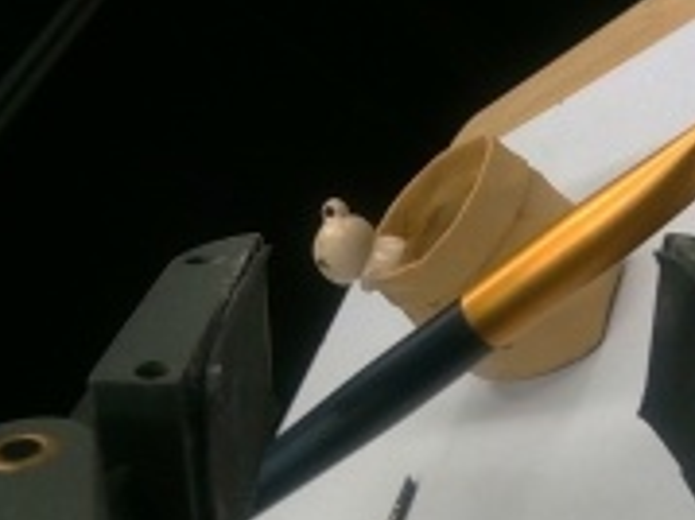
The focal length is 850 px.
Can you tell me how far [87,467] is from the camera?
0.237ft

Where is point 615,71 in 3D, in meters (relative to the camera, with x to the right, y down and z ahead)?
(0.143, -0.099, 0.447)

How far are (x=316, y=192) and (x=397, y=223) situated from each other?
3.045 feet

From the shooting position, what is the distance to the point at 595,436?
281 mm

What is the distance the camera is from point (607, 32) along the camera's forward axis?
0.550 m

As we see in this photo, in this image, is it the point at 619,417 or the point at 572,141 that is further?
the point at 572,141

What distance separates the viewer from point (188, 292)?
3.79 inches

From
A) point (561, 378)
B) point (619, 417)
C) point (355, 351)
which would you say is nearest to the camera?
point (619, 417)

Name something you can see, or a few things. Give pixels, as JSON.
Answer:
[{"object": "paintbrush", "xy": [495, 312]}]

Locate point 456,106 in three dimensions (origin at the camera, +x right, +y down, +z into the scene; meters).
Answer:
(0.175, -0.240, 1.348)

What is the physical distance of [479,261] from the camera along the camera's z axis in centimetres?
29.5

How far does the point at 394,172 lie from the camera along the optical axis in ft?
4.360

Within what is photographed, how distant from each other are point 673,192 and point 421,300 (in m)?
0.194

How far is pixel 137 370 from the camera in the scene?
80 millimetres

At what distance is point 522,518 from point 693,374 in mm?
204

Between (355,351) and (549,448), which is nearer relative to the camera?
(549,448)

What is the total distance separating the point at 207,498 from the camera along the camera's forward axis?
8.2cm

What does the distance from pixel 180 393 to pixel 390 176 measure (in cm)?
125.7
